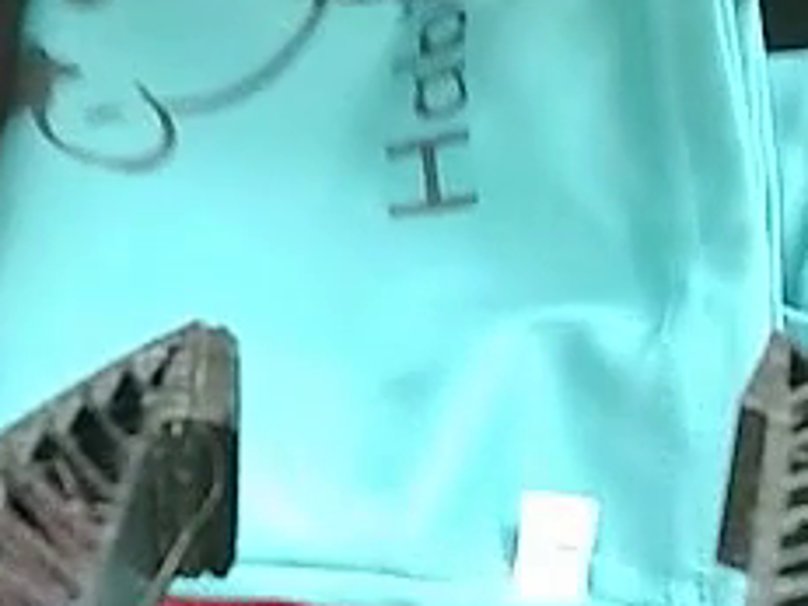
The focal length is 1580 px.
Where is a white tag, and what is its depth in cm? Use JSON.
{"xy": [557, 530], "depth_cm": 28.4}
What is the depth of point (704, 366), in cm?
29.5
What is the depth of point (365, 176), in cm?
34.1
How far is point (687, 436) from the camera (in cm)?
28.9
